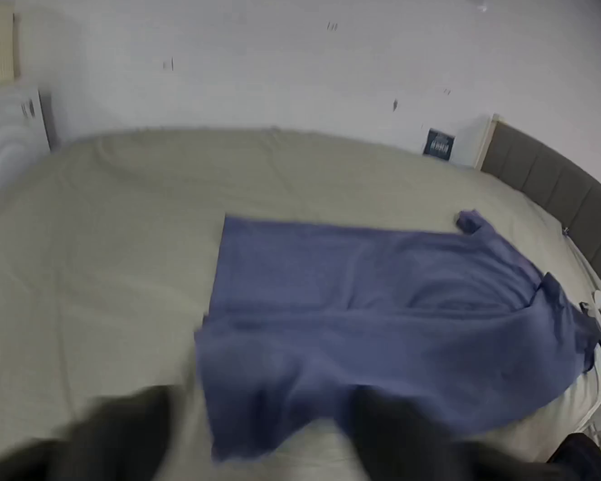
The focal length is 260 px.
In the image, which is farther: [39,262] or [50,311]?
[39,262]

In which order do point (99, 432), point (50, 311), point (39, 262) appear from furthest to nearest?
point (39, 262) → point (50, 311) → point (99, 432)

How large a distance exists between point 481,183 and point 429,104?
467 millimetres

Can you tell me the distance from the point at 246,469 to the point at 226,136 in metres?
0.85

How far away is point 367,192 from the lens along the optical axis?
0.54 metres

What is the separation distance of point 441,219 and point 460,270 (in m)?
0.19

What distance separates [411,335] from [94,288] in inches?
14.02

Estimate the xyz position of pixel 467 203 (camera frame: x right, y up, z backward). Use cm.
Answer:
(48.0, 11.7, -64.6)

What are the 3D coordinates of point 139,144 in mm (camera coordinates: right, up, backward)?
(-480, 317, -662)

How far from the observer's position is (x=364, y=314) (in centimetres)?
25.3

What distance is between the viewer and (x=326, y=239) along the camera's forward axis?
0.35 m

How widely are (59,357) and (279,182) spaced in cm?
45.7

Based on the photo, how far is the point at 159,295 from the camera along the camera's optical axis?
237 millimetres

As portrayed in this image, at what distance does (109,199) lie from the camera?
375mm

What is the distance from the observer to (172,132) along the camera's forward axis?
80.6cm

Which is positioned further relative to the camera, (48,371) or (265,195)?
(265,195)

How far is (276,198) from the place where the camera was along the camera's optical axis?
443mm

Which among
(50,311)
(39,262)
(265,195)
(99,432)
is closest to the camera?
(99,432)

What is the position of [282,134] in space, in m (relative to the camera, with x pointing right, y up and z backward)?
(-0.055, 0.380, -0.880)

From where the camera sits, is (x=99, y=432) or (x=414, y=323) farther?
(x=414, y=323)

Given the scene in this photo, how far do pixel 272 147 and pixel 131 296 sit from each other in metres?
0.59

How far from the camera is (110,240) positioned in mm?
290

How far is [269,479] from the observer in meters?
0.13
